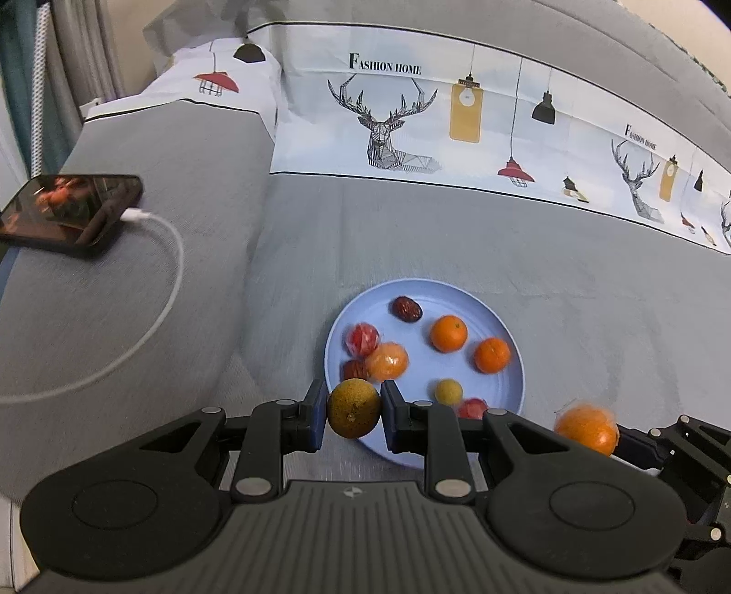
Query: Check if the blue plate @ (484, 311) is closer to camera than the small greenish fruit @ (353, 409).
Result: Nope
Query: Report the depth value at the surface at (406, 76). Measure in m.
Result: 0.485 metres
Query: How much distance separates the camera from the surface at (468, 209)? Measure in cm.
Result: 47.6 centimetres
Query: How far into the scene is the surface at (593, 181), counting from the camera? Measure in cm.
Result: 56.2 centimetres
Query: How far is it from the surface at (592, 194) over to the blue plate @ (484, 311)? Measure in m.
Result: 0.466 metres
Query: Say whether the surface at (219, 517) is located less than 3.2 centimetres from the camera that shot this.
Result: Nope
